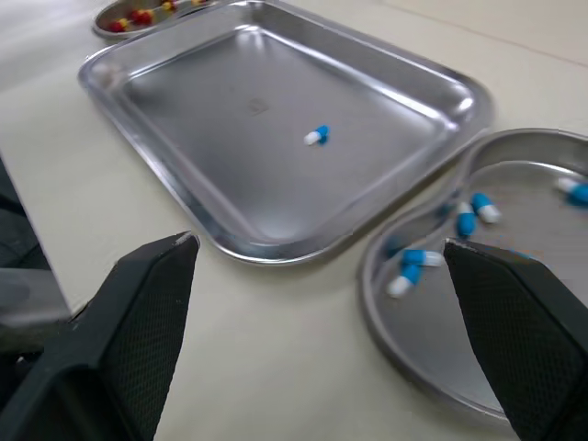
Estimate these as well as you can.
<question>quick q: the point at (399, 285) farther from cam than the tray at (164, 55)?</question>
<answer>Nope.</answer>
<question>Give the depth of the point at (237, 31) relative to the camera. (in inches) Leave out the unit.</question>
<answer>15.1</answer>
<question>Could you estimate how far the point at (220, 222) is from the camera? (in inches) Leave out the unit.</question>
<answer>7.5</answer>
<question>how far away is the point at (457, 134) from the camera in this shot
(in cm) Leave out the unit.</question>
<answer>21.1</answer>
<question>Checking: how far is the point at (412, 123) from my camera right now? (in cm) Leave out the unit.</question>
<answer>25.8</answer>
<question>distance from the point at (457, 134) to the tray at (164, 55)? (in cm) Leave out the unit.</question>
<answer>29.2</answer>
